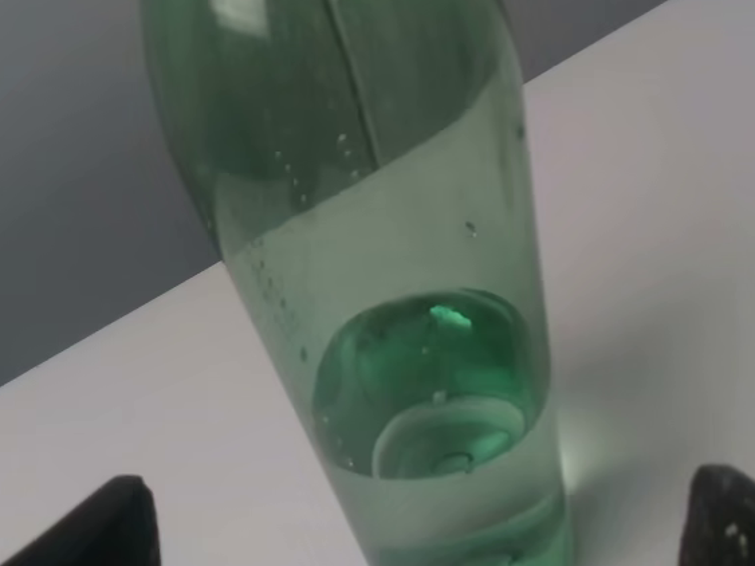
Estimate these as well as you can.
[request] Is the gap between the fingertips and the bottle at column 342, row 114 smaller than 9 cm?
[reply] yes
